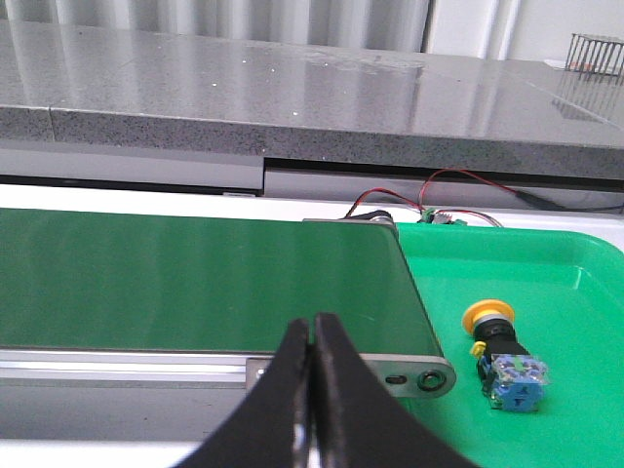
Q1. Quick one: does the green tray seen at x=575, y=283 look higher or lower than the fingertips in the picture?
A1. higher

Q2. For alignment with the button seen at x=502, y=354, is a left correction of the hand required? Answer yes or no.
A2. no

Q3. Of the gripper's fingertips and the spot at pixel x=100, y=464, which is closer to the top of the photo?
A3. the gripper's fingertips

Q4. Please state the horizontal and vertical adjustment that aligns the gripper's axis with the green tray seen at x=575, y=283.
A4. right: 248mm, down: 144mm

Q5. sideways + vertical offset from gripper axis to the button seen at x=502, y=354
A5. right: 125mm, down: 125mm

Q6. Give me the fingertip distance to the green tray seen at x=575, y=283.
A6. ~425mm

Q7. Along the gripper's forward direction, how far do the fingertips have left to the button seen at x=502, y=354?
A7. ~176mm

